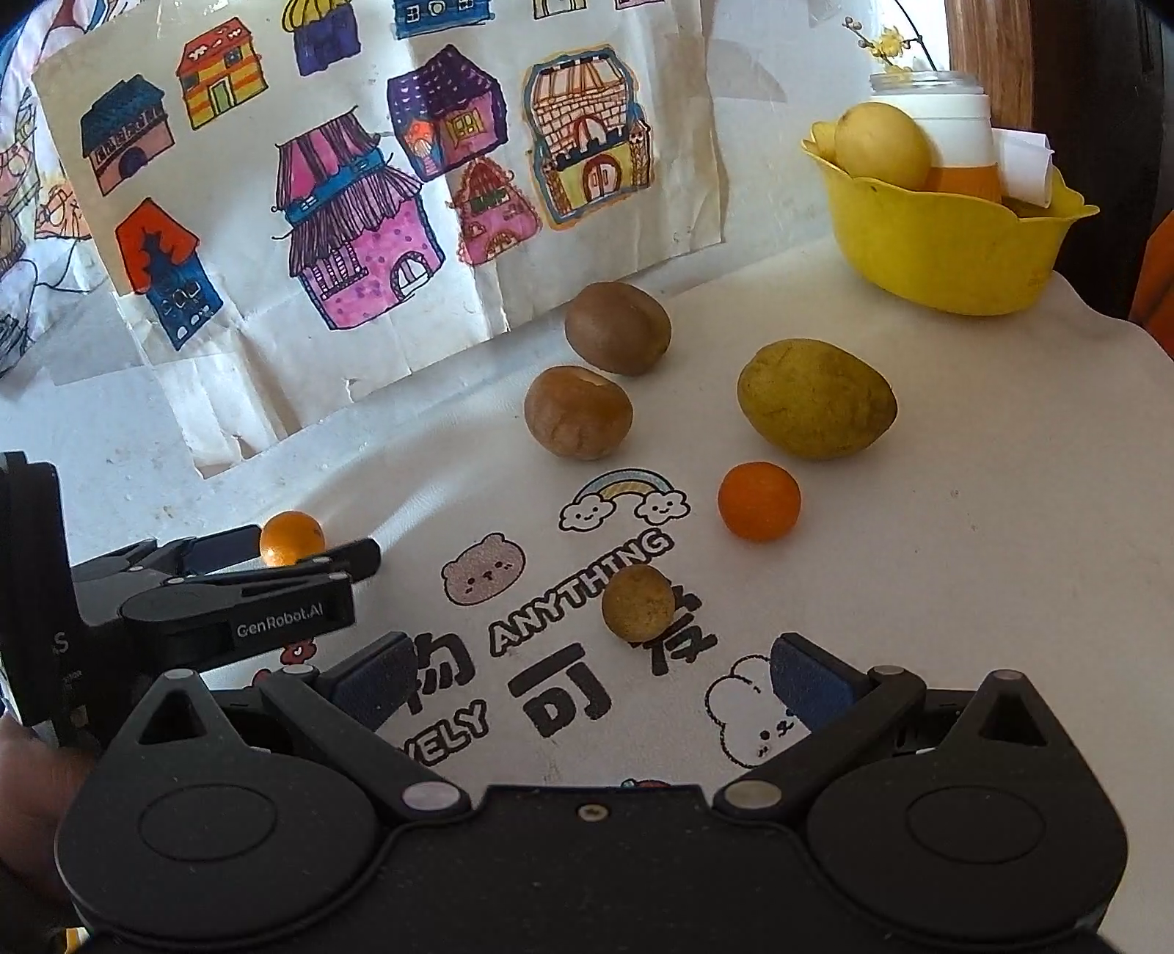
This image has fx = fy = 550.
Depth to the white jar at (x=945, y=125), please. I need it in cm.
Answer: Close to 21.5 cm.
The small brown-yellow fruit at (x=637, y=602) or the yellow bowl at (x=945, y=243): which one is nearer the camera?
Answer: The small brown-yellow fruit is the nearer one.
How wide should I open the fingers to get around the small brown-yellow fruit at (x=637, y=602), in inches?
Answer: Maybe 1.1 in.
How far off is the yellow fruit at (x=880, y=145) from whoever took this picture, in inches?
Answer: Close to 8.7 in.
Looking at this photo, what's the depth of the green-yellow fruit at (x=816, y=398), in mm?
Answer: Depth: 213 mm.
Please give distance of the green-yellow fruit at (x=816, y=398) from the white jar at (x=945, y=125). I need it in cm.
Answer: 21.5 cm
